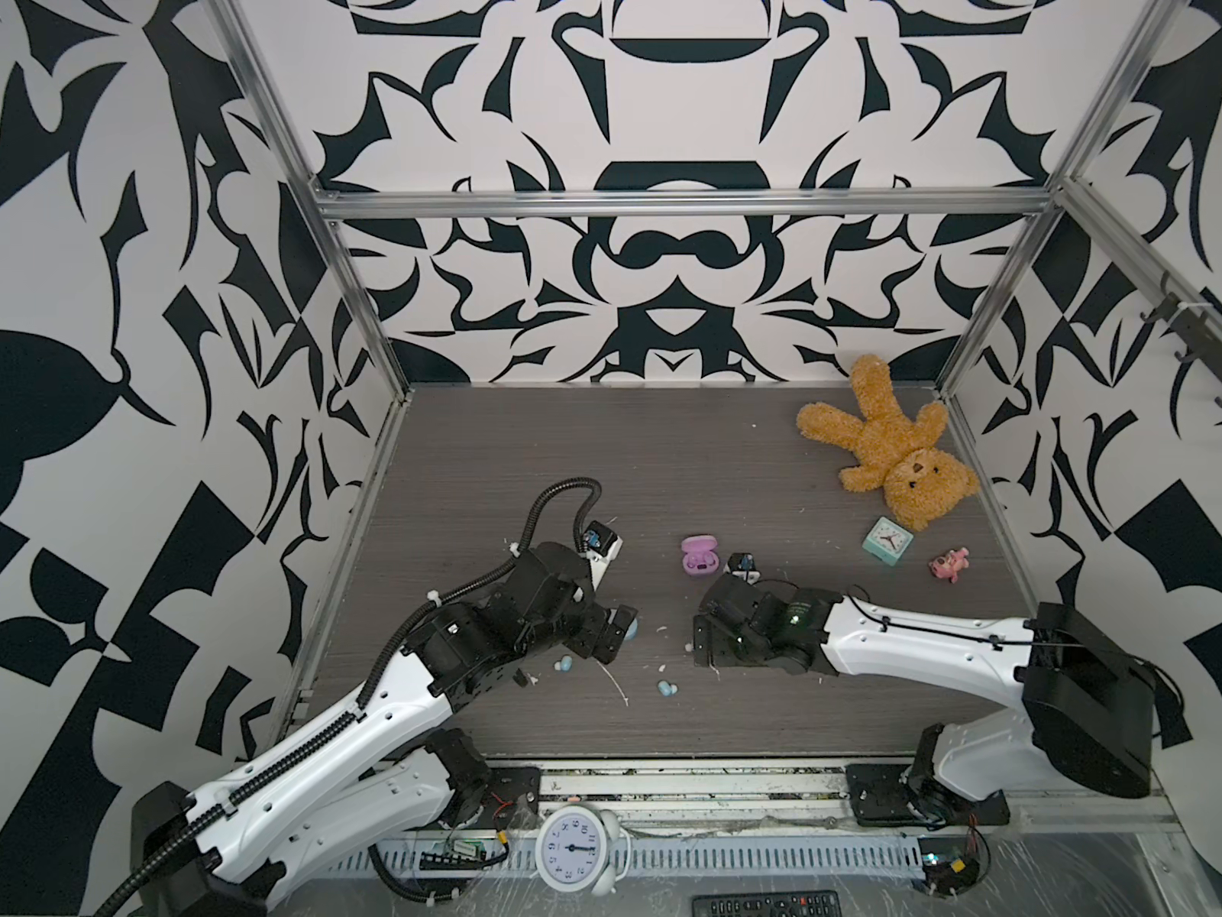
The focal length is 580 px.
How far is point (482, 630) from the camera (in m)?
0.531
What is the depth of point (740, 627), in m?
0.664
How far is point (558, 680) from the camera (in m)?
0.857
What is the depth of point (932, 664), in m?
0.511
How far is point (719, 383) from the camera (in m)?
1.294
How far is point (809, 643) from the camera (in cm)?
58.1
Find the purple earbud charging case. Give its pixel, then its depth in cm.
(699, 550), 98.4 cm
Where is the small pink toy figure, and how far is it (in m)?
(948, 565), 0.948 m
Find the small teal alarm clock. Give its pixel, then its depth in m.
(887, 540), 0.986 m
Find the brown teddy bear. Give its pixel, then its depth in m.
(924, 482), 0.983 m
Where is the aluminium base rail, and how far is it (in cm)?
(733, 795), 76.9 cm
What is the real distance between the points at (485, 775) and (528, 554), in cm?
31.8
